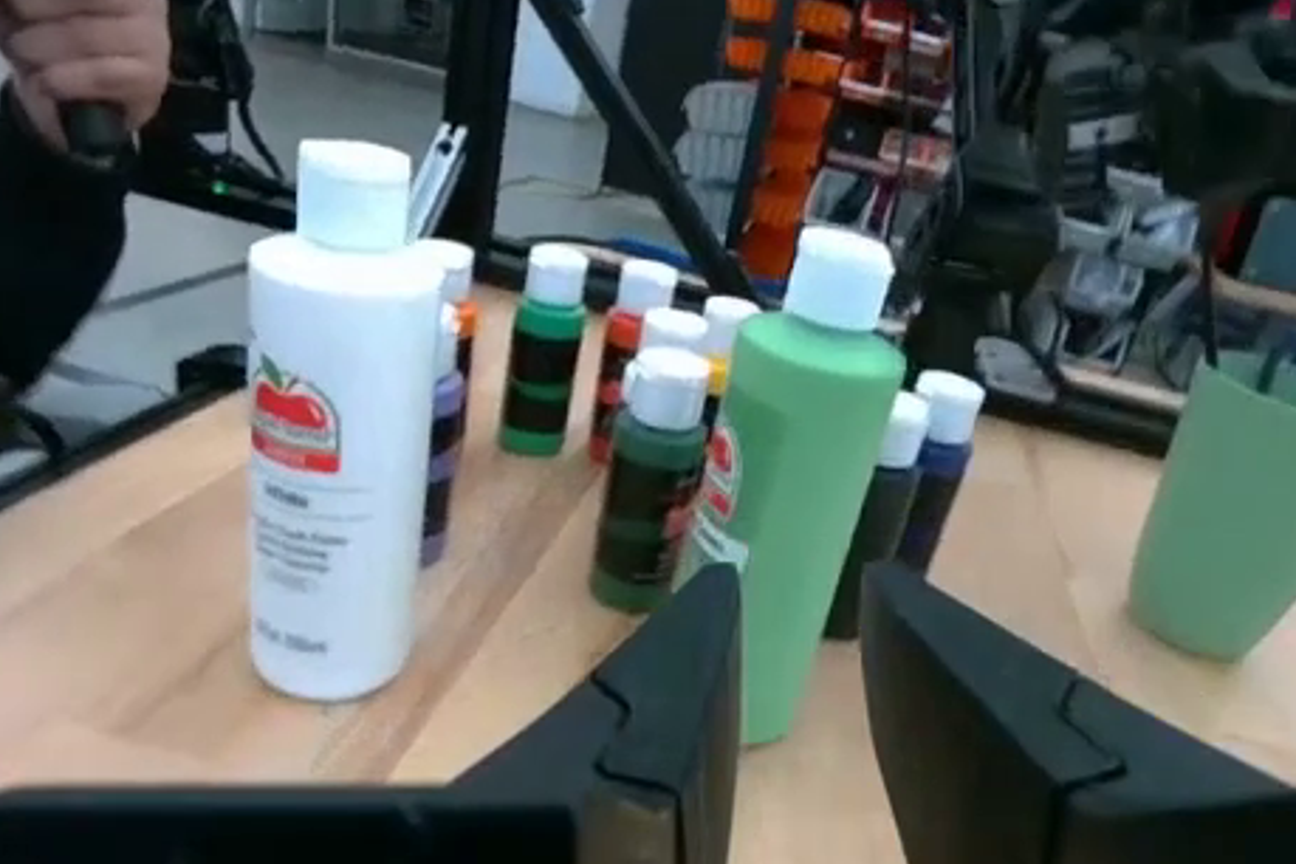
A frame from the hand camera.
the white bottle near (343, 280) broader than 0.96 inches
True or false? true
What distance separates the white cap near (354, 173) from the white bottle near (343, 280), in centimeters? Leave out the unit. 2.6
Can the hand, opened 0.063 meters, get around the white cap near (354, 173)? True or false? true
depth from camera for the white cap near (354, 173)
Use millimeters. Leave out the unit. 222
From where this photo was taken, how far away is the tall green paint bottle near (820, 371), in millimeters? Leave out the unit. 242
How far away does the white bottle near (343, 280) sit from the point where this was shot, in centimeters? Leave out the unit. 22.3
